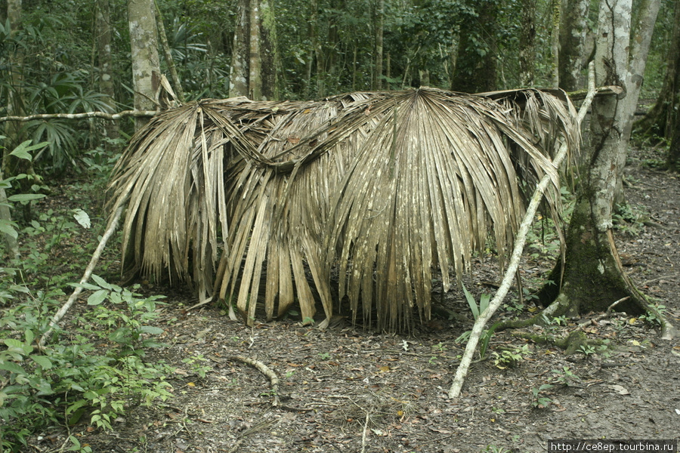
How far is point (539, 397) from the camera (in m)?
3.152
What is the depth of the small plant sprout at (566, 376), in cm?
336.5
